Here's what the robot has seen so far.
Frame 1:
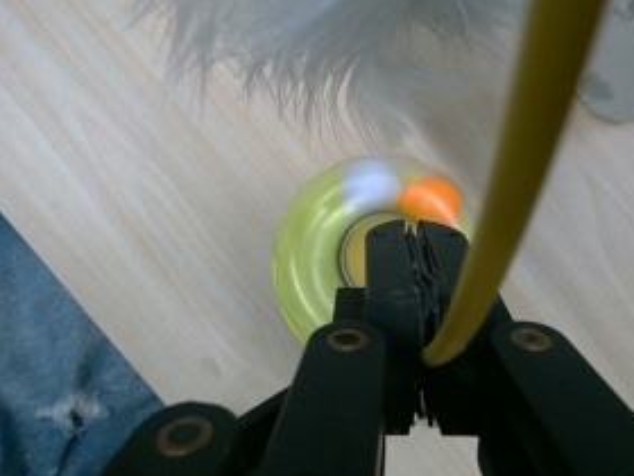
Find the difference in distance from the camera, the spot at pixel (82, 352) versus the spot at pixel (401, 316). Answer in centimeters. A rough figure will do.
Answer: 20
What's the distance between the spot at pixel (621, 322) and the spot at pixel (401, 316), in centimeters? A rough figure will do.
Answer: 24
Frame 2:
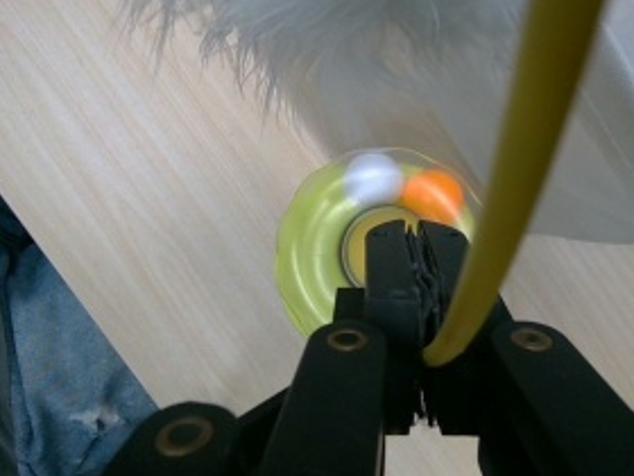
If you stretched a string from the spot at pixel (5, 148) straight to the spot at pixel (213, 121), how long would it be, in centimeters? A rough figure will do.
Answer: 14
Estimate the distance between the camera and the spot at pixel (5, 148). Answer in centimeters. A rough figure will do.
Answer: 36
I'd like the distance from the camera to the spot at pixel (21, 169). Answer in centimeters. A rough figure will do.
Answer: 36
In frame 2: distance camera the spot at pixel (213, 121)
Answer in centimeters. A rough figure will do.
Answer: 35
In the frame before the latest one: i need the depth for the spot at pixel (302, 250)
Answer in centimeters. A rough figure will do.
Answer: 17
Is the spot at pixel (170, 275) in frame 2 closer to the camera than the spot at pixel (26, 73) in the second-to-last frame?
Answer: No
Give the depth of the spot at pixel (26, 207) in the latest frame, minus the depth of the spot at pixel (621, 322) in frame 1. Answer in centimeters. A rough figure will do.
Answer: 10
